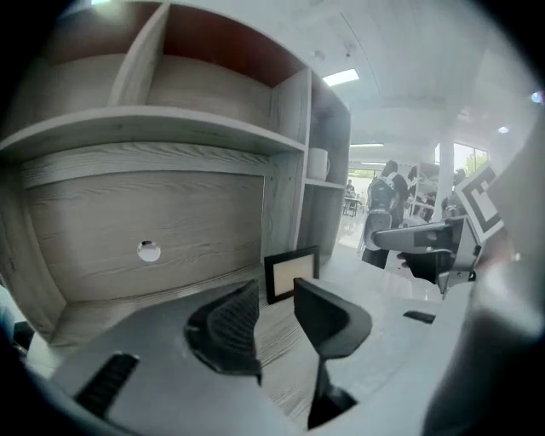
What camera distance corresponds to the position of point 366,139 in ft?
9.89

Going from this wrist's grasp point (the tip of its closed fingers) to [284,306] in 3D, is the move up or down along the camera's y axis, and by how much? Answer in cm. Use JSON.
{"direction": "down", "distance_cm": 15.1}

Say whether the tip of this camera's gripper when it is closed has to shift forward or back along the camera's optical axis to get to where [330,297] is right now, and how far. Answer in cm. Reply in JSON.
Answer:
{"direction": "back", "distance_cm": 4.7}

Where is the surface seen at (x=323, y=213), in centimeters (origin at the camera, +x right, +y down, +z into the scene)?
(20.3, -1.6, 49.7)

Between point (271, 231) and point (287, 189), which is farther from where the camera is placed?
point (271, 231)

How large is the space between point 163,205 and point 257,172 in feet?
0.76

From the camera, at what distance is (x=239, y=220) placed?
0.34 m

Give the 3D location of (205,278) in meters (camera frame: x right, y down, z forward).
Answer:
(-0.184, 0.169, 0.309)

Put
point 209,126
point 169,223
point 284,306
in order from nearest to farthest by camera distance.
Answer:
point 209,126 < point 169,223 < point 284,306

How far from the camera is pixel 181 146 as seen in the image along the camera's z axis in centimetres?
19.4

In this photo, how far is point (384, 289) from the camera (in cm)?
29.9

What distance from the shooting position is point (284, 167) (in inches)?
11.39

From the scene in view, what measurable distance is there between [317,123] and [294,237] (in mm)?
454

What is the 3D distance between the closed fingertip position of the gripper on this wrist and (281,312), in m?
0.20

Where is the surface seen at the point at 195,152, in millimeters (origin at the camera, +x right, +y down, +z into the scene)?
(-152, -128, 214)

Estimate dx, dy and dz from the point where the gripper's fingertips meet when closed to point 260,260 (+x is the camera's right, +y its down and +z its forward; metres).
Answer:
(-0.051, 0.092, 0.309)

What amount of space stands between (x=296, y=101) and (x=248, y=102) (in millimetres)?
124

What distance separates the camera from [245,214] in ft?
1.14

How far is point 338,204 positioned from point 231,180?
0.38m

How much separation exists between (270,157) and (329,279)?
39.8cm

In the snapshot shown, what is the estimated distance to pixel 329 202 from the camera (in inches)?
18.55

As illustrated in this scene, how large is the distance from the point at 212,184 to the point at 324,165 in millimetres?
309

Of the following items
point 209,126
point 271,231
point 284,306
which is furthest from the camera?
point 271,231

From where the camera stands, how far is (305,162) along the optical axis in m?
0.25

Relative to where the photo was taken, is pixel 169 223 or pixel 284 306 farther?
pixel 284 306

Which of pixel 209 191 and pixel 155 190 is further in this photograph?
pixel 209 191

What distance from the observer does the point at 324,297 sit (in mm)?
65
